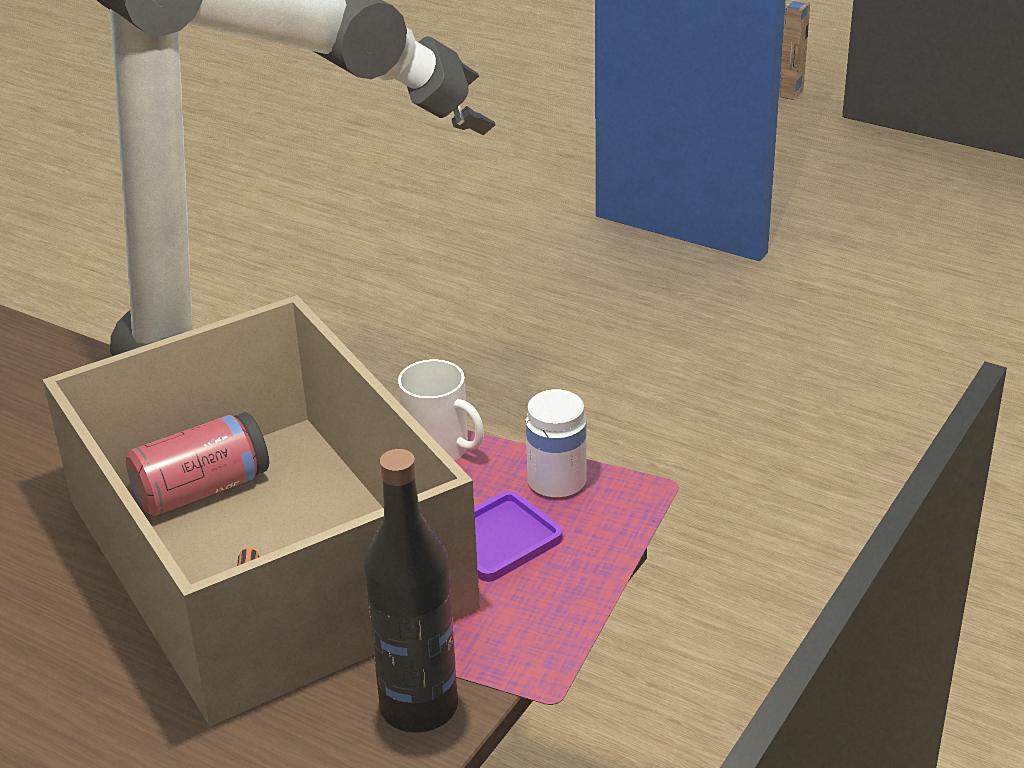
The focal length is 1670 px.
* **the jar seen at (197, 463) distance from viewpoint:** 6.0 feet.
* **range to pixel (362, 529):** 5.2 feet.
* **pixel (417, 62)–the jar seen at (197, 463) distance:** 1.8 feet.
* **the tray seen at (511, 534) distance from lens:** 5.9 feet.
